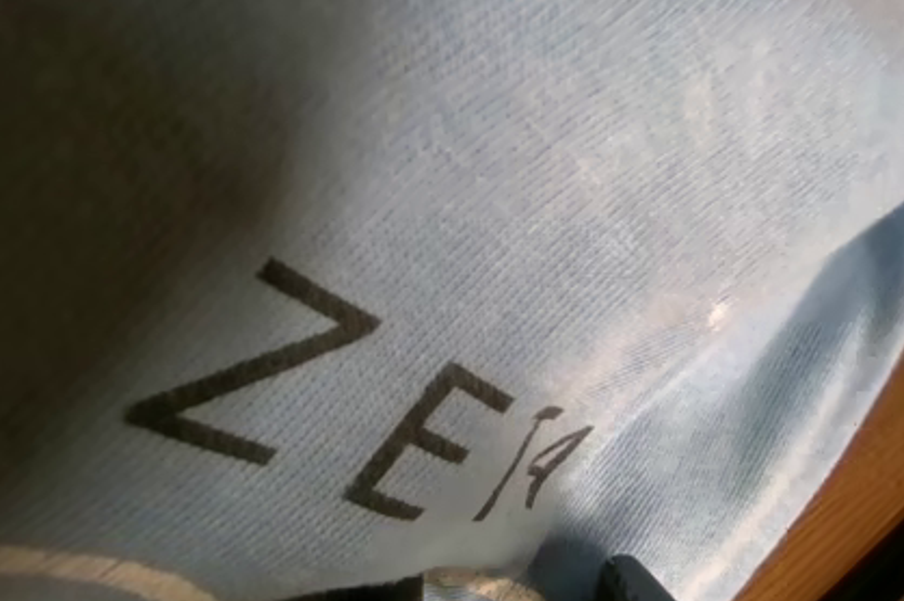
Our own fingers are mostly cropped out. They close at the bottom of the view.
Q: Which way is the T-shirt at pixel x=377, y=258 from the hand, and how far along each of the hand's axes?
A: Left by 1.2 cm / up by 4.9 cm / back by 0.7 cm
